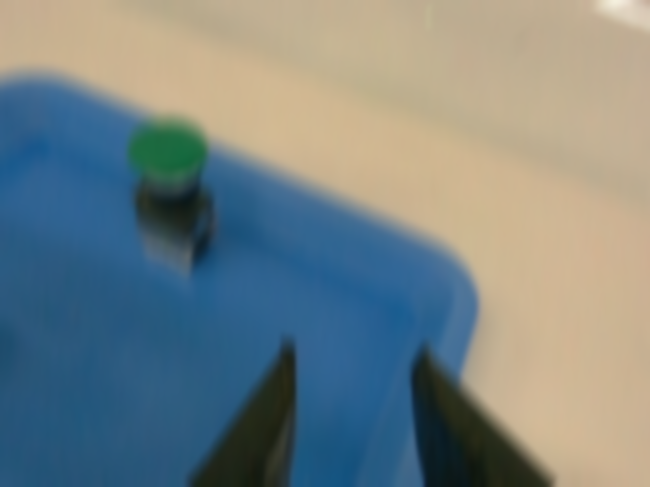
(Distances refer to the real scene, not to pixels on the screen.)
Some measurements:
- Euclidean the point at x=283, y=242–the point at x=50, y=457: 16.2cm.
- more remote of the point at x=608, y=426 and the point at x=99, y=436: The point at x=608, y=426.
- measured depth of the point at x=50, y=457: 20.8cm.
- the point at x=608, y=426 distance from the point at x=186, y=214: 24.8cm.
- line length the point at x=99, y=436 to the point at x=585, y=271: 30.8cm.
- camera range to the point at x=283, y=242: 30.3cm.
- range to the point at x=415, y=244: 28.4cm.
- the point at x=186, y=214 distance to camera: 25.4cm.
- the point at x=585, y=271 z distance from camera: 34.0cm.
